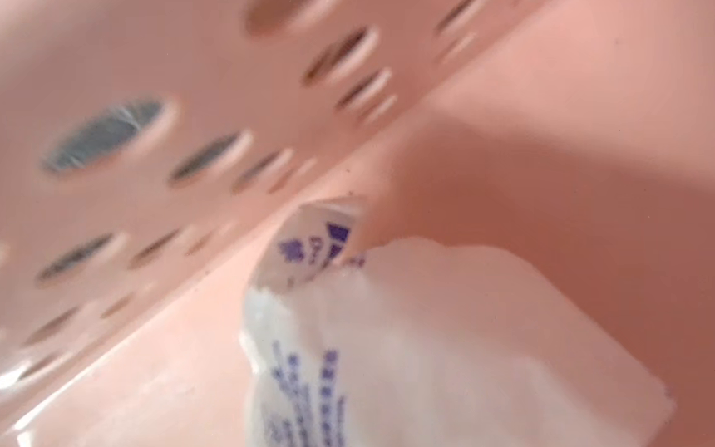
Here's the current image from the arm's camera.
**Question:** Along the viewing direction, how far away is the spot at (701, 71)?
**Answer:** The range from the camera to the spot at (701, 71) is 93 millimeters.

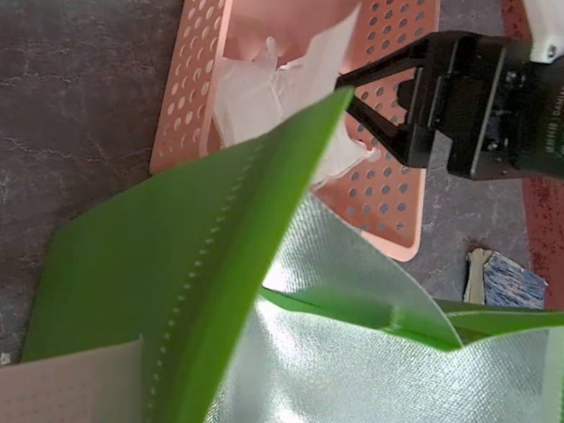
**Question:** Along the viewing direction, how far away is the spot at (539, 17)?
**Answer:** The range from the camera to the spot at (539, 17) is 283 millimeters.

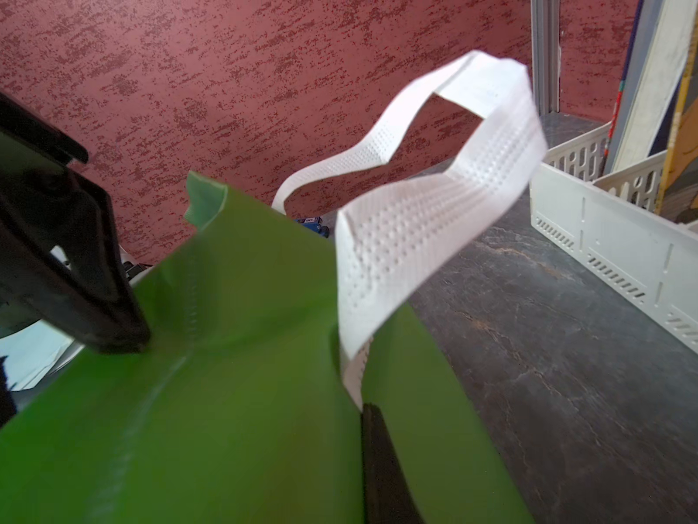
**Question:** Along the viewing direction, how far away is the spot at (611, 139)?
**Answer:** The range from the camera to the spot at (611, 139) is 305 millimeters.

